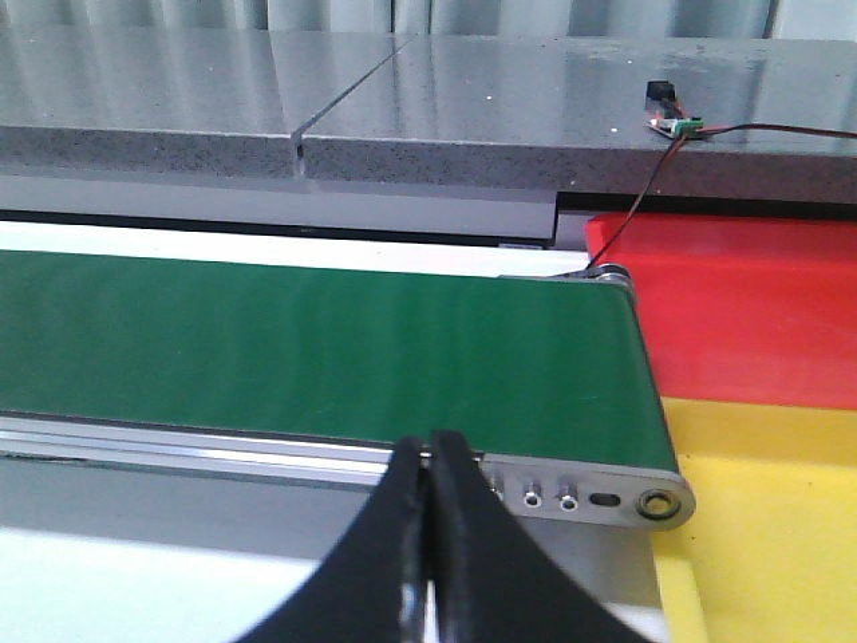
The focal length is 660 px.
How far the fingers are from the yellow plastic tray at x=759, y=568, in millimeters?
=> ~243 mm
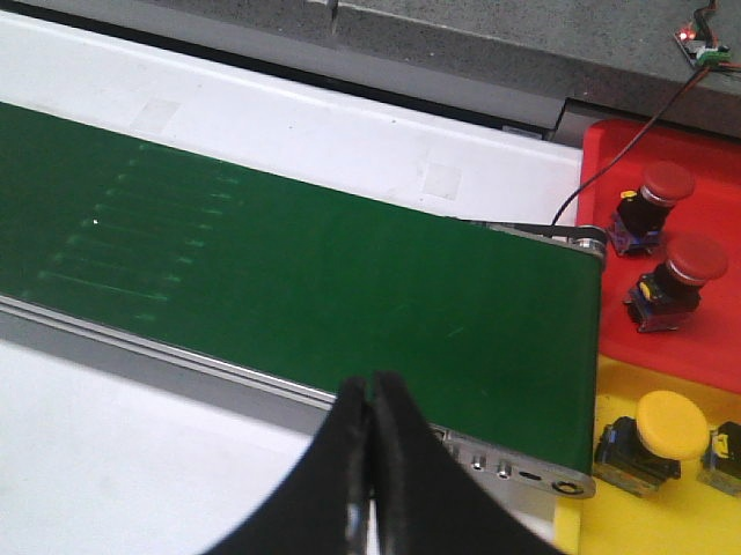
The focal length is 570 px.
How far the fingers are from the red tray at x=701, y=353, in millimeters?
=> ~385 mm
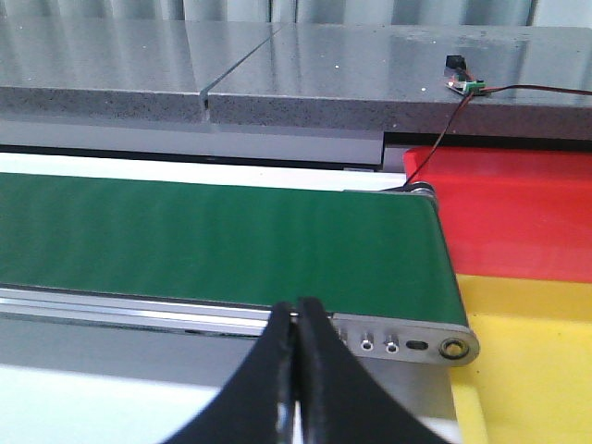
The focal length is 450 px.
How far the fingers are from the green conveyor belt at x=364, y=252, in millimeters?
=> ~200 mm
